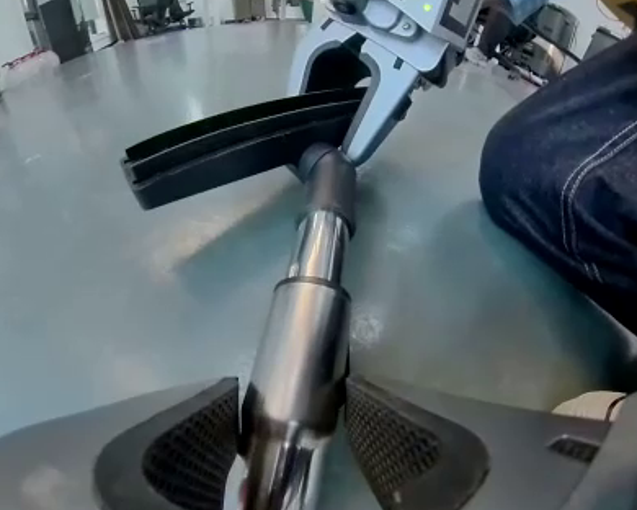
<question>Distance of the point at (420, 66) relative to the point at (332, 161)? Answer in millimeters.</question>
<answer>About 94 mm</answer>
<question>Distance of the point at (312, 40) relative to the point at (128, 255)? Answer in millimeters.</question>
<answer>About 232 mm</answer>
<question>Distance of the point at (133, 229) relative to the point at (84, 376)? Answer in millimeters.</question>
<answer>About 121 mm</answer>
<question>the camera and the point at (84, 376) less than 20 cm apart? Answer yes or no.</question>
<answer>Yes</answer>
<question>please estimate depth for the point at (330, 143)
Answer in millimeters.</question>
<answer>About 193 mm</answer>
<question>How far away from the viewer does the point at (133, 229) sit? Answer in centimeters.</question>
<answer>About 17.2 cm</answer>
